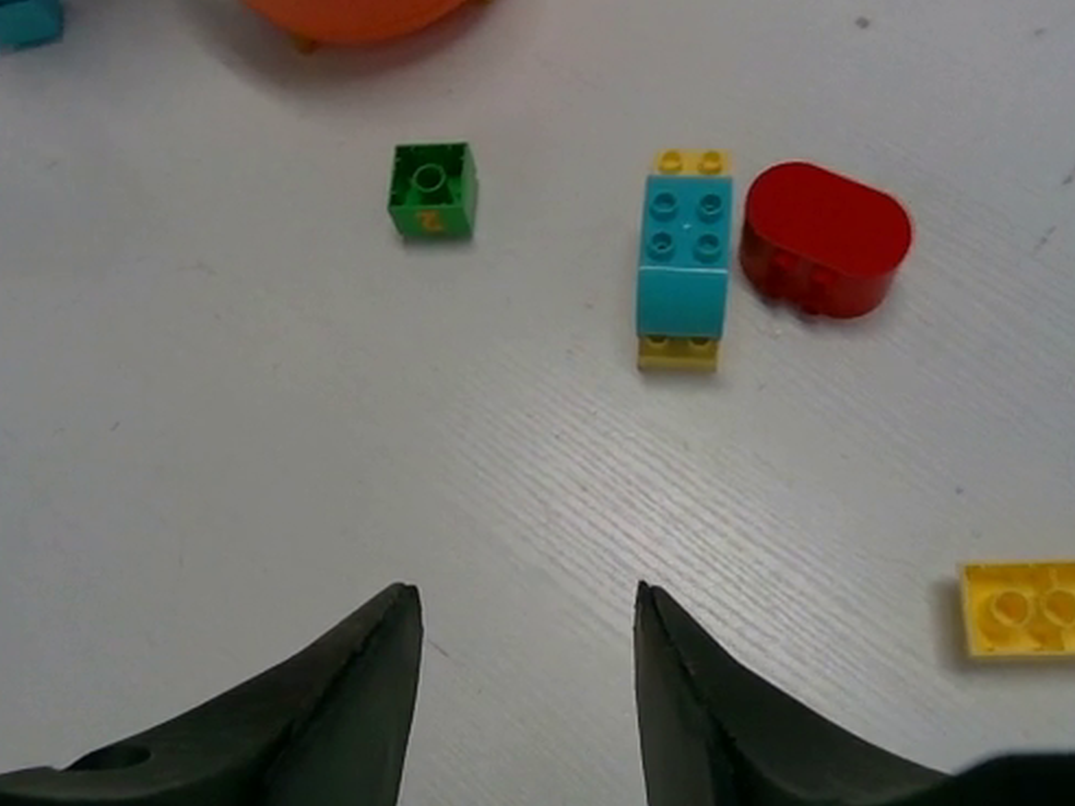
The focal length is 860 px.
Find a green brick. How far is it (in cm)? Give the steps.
Position in the image: (433, 202)
Edges: (433, 145), (433, 239)
Apparent size = 239 - 145 = 94 px
True size ~ 3.9 cm
Distance from the camera = focal length * true size / apparent size = 860 * 3.9 / 94 = 35.7 cm
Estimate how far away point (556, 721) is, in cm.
30.7
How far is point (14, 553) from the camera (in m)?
0.35
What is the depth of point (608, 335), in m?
0.35
